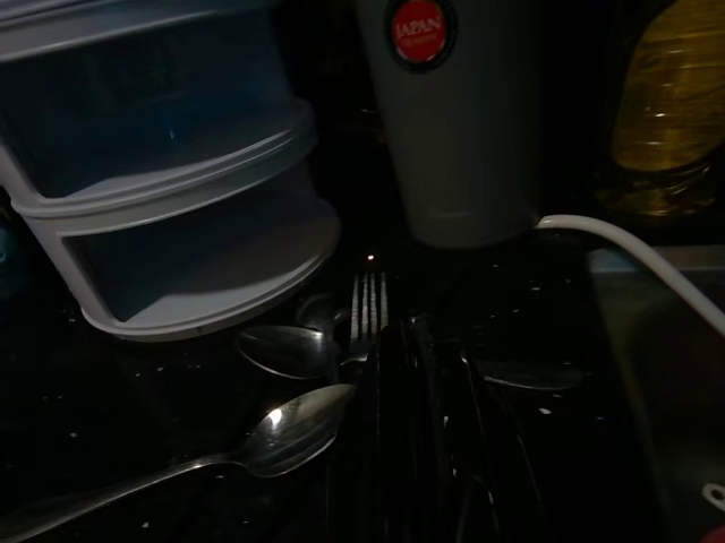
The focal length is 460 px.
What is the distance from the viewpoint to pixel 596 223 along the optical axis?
1.109 feet

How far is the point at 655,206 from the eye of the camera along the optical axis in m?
0.352

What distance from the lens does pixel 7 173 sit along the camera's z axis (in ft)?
0.895

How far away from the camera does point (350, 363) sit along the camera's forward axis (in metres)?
0.265

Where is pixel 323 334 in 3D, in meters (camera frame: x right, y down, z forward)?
(-0.027, 0.042, 0.286)

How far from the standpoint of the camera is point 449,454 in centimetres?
6.9

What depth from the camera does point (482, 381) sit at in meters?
0.083

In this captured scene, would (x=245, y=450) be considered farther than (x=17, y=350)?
No

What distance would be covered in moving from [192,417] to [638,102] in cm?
36.5

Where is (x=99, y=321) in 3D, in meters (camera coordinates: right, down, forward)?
(-0.198, 0.041, 0.339)

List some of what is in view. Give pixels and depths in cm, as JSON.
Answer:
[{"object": "fork", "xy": [368, 311], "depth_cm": 29.2}]

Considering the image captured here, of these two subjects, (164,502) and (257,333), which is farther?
(257,333)

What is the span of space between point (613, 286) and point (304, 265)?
230mm

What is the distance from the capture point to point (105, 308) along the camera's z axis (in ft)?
1.062

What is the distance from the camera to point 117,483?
0.228 m

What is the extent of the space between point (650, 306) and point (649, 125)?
0.132 metres

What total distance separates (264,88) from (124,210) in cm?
18.4
